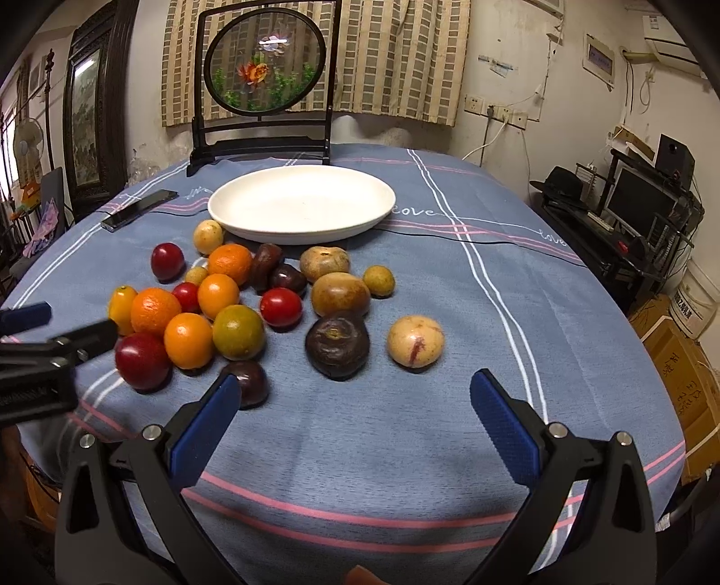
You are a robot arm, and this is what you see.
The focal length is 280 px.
is the dark wrinkled fruit at 338,340 over 70 mm wide
Format: JSON
Answer: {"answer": false}
Which is nearest the camera out of the white plate and the dark wrinkled fruit at 338,340? Format: JSON
Answer: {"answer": "dark wrinkled fruit"}
